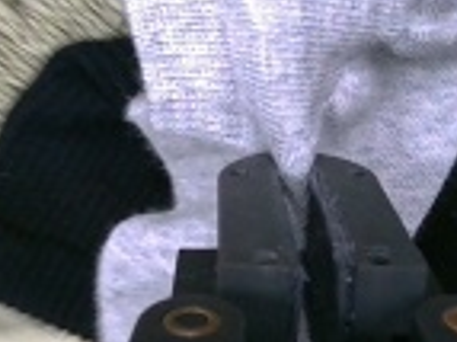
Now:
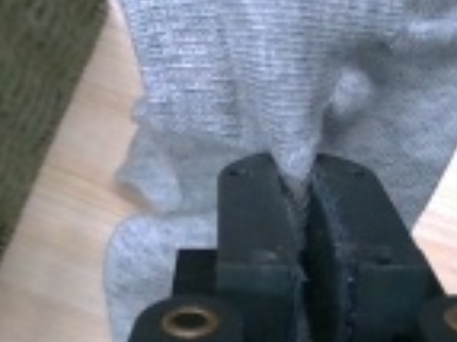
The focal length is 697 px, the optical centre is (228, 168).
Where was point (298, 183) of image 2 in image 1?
moved
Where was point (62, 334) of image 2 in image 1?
out of view
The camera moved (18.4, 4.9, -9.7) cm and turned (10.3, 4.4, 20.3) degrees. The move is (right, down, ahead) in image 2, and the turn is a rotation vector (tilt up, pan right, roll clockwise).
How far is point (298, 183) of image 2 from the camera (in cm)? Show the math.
Same point in image 1: it moved, so can't triangulate
Depth by eye ≈ 11.9 cm
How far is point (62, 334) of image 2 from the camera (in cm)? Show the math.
Same point in image 1: out of view, so can't triangulate
Depth by eye ≈ 27.0 cm
